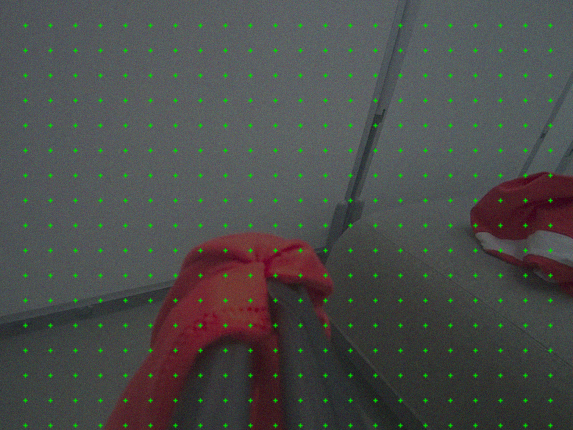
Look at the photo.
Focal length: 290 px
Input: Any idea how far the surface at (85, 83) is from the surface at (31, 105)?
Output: approx. 8.7 cm
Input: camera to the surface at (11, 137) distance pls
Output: approx. 41.7 cm
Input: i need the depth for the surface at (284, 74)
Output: approx. 62.1 cm
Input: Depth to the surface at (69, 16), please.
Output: approx. 39.6 cm
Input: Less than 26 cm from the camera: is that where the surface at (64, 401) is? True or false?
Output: false
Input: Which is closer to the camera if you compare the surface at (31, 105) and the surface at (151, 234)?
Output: the surface at (31, 105)
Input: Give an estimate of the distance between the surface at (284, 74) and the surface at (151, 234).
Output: approx. 44.5 cm
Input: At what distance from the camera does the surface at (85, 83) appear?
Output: approx. 44.2 cm
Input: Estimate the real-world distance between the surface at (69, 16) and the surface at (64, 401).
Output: approx. 64.6 cm
